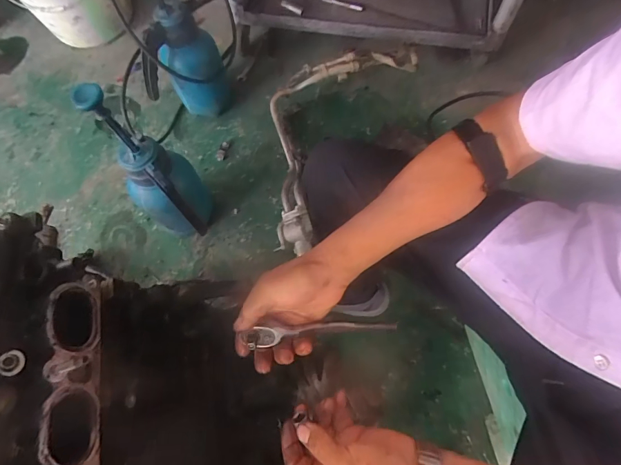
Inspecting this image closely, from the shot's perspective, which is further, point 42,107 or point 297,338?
point 42,107

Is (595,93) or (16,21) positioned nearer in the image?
(595,93)

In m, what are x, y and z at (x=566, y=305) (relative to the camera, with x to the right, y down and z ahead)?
(0.263, 0.076, 0.393)

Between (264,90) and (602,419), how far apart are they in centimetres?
102.5

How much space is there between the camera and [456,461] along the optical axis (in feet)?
1.040

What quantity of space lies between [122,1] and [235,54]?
15.22 inches

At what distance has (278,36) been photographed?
1.015 meters

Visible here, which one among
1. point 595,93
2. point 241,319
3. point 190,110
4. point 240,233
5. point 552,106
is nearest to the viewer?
point 595,93

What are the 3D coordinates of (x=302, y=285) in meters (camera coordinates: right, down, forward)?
(-0.007, 0.051, 0.368)

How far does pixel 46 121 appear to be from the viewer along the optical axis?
1.051 metres

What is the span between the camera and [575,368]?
37.1cm

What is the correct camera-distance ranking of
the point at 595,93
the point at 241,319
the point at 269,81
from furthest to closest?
the point at 269,81, the point at 241,319, the point at 595,93

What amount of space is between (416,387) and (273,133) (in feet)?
2.253

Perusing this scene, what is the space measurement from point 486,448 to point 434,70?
0.903m

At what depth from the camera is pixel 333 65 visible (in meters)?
0.895

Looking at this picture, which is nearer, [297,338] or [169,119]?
[297,338]

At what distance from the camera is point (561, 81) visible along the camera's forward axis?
0.304 meters

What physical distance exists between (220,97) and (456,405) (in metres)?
0.879

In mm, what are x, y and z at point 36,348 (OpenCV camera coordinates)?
(-232, 98, 327)

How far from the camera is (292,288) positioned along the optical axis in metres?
0.367

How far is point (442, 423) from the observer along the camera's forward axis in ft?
2.429

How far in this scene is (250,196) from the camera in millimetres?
941

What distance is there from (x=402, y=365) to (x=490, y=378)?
170mm
